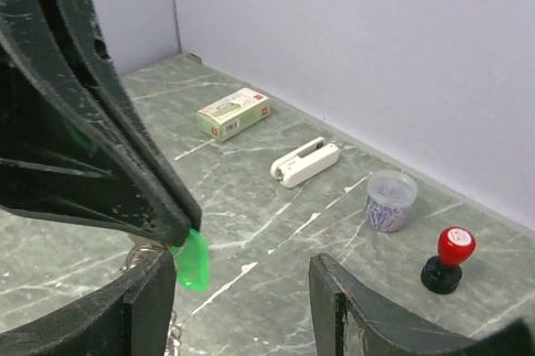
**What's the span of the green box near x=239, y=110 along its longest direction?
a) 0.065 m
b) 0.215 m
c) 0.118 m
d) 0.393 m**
c) 0.118 m

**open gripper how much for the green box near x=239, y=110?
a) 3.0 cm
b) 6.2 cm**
b) 6.2 cm

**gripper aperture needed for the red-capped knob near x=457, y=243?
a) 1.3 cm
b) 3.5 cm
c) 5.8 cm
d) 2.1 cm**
b) 3.5 cm

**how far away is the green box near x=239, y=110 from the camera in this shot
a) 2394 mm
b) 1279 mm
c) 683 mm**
c) 683 mm

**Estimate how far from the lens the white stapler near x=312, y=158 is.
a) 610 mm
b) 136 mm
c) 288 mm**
a) 610 mm

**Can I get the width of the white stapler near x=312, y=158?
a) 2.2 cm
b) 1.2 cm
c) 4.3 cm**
c) 4.3 cm

